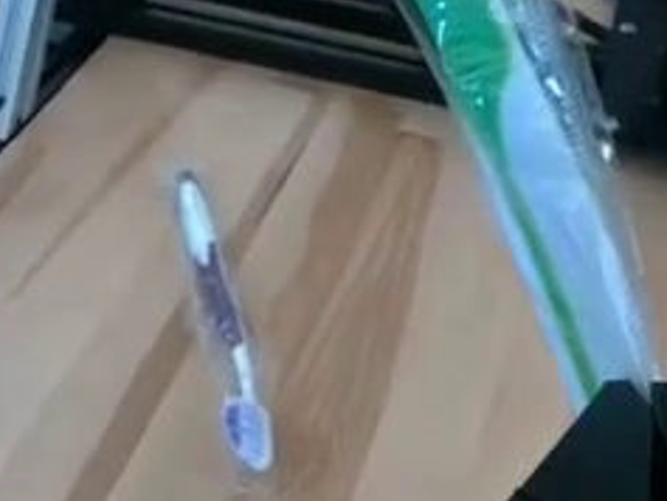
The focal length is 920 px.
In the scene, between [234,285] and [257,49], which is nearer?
[234,285]

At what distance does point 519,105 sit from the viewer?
0.098 m

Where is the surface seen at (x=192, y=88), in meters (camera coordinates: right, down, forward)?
(-0.076, -0.093, 0.562)

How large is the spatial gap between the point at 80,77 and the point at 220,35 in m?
0.081

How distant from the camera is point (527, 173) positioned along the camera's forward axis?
0.099 m

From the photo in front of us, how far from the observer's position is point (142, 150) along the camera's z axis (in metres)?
0.524

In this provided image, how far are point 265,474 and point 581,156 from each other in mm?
307

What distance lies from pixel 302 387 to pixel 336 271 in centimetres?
7.0

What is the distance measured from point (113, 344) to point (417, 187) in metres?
0.174

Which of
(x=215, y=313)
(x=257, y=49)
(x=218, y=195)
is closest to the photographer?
(x=215, y=313)

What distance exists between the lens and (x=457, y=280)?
1.492 ft

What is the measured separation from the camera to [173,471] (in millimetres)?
386

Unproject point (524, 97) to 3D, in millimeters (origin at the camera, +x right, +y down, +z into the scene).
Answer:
(21, -17, 98)

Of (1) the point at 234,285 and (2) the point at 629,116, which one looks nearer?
(1) the point at 234,285

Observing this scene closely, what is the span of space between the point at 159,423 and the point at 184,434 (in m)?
0.012

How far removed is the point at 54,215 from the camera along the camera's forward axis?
489 millimetres

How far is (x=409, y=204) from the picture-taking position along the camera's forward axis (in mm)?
495

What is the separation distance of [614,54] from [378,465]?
307 millimetres

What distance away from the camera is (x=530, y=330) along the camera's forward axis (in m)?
0.431

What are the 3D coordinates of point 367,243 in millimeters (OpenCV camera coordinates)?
(19, -4, 475)

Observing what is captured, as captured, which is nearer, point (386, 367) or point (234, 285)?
point (386, 367)

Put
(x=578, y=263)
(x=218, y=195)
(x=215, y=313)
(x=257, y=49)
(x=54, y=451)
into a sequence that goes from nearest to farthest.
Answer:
(x=578, y=263), (x=54, y=451), (x=215, y=313), (x=218, y=195), (x=257, y=49)

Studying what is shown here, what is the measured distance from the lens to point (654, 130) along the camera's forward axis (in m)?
0.507
